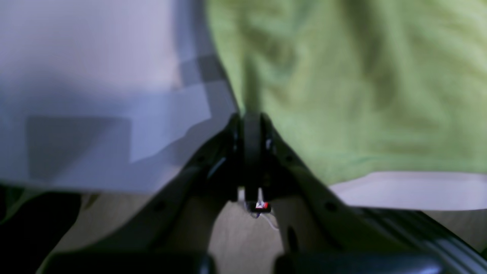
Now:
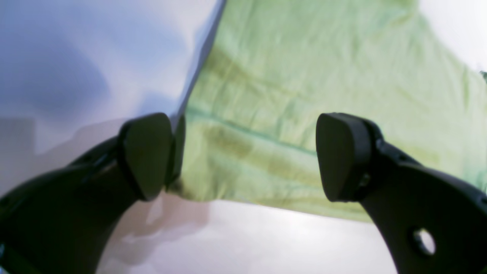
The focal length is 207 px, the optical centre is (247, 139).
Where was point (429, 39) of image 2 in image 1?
out of view
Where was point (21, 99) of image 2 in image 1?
out of view
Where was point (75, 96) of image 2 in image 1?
out of view
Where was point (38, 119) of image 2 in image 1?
out of view
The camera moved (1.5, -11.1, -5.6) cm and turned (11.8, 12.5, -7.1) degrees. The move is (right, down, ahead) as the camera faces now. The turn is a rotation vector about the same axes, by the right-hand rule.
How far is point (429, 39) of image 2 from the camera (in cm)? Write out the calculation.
In image 1: out of view, so can't triangulate
Depth by eye ≈ 24.2 cm
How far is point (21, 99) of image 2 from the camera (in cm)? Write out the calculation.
In image 1: out of view, so can't triangulate
Depth by eye ≈ 11.6 cm
